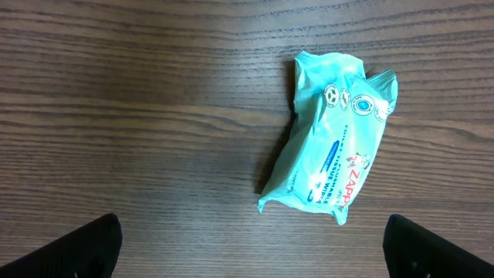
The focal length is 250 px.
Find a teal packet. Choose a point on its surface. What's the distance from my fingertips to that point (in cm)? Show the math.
Where the fingertips would meet: at (245, 228), depth ≈ 9.5 cm
Teal packet: at (345, 103), depth ≈ 15.8 cm
Forward = object depth − fingertip depth = 15.8 − 9.5 = 6.3 cm
Right of the fingertips ≈ 6.2 cm
Down from the fingertips ≈ -5.6 cm
Distance = √(forward² + right² + down²) = √(6.3² + 6.2² + (-5.6)²) = 10.5 cm
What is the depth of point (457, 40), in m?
0.187
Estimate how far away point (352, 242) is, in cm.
23.4
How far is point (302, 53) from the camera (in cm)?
16.5
